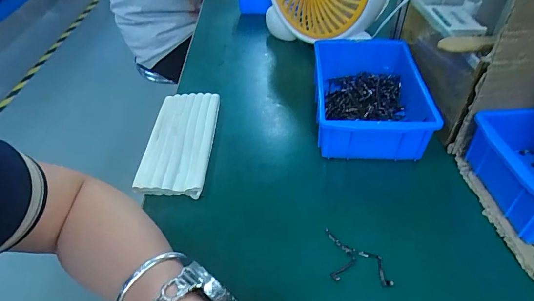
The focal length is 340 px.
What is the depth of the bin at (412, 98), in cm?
46.9
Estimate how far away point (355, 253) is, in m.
0.330
